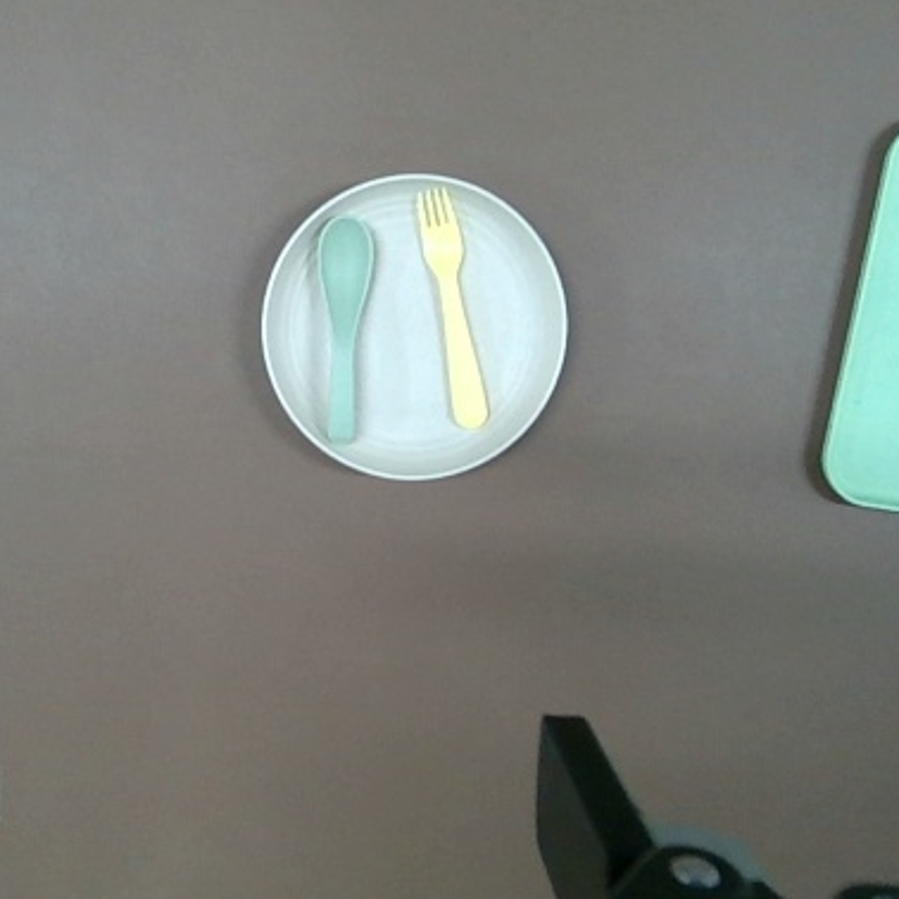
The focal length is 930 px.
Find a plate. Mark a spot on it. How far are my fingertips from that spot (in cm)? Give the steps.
Where the fingertips would meet: pixel (268, 767), depth ≈ 16.4 cm
Plate: pixel (510, 293), depth ≈ 62.2 cm
Forward = object depth − fingertip depth = 62.2 − 16.4 = 45.8 cm
Right of the fingertips ≈ 13.4 cm
Down from the fingertips ≈ -14.7 cm
Distance = √(forward² + right² + down²) = √(45.8² + 13.4² + (-14.7)²) = 49.9 cm
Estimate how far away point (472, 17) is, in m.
0.605
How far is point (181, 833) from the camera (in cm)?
66.2
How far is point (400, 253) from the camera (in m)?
0.620
